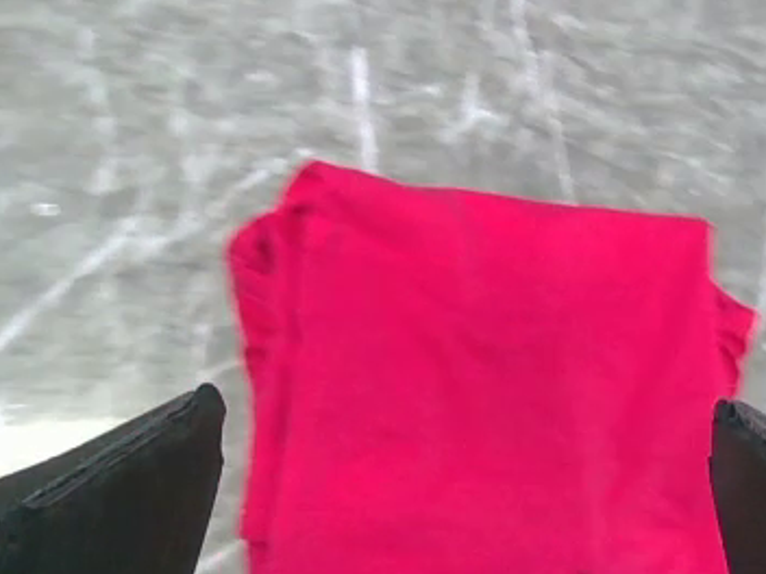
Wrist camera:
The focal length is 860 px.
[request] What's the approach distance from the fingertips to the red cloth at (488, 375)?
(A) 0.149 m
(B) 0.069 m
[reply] (A)
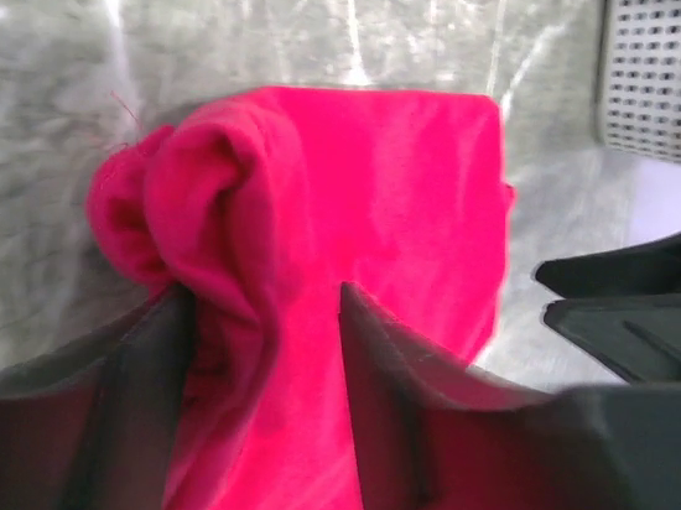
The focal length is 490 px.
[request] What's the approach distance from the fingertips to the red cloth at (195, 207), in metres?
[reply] 0.012 m
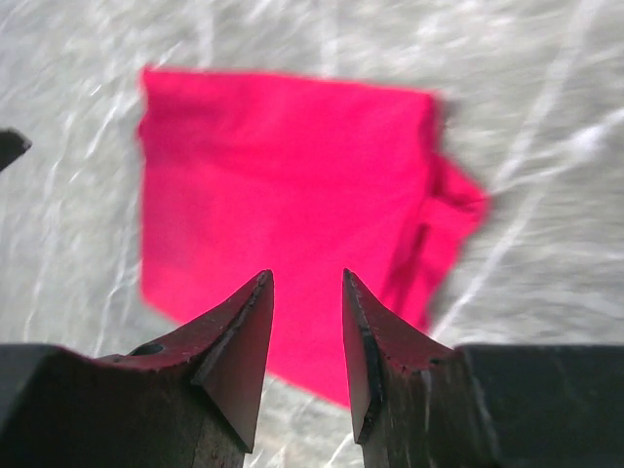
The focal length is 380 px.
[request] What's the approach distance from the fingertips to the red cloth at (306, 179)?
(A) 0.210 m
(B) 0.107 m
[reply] (B)
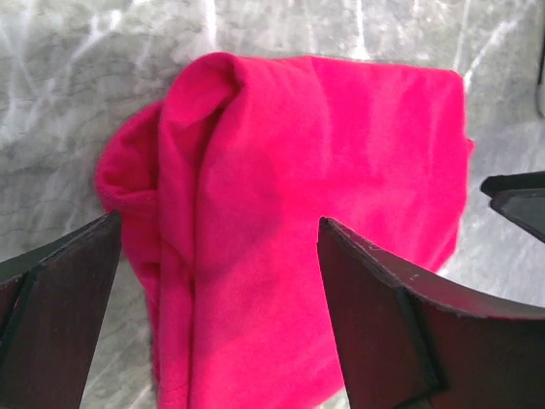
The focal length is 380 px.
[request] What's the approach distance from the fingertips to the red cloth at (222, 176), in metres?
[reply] 0.015 m
